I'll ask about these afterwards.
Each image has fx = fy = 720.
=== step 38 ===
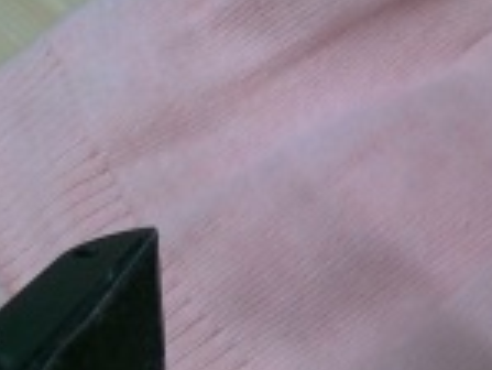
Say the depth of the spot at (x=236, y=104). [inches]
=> 8.0 inches.
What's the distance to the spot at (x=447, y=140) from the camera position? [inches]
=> 6.9 inches.
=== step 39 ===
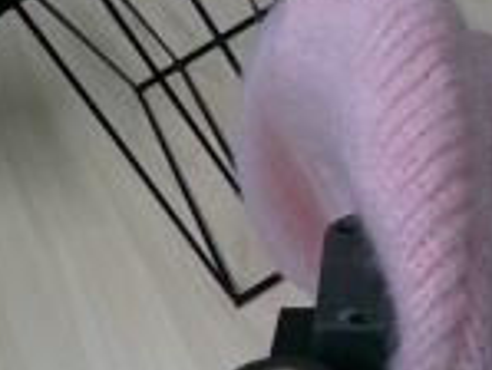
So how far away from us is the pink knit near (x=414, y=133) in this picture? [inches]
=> 3.1 inches.
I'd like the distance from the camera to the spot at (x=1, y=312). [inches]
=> 17.0 inches.
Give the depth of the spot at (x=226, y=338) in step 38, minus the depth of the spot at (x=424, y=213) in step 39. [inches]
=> 4.1 inches.
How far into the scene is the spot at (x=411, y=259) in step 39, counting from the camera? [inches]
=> 3.0 inches.
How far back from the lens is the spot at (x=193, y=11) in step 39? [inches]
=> 20.4 inches.
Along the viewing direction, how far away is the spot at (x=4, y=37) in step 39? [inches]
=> 23.3 inches.
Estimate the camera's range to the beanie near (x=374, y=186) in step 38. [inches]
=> 7.0 inches.
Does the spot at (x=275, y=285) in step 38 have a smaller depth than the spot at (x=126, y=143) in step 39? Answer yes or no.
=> Yes.
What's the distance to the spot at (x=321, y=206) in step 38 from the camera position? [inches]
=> 7.1 inches.
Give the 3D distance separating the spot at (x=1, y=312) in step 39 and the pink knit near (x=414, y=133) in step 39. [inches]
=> 15.5 inches.
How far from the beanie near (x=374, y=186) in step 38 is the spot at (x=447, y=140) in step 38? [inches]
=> 0.9 inches.
